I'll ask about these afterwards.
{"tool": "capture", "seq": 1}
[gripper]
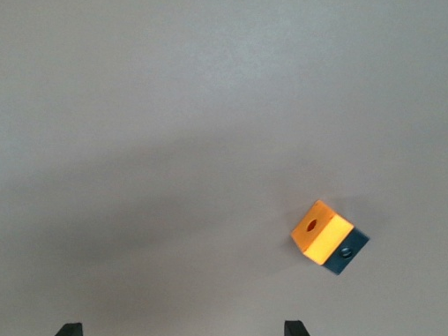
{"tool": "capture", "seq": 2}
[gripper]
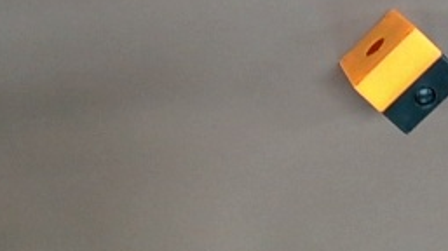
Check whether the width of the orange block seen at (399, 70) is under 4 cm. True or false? false
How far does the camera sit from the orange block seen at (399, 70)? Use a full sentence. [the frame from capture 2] Seen from the camera, the orange block seen at (399, 70) lies at a depth of 56.4 cm.
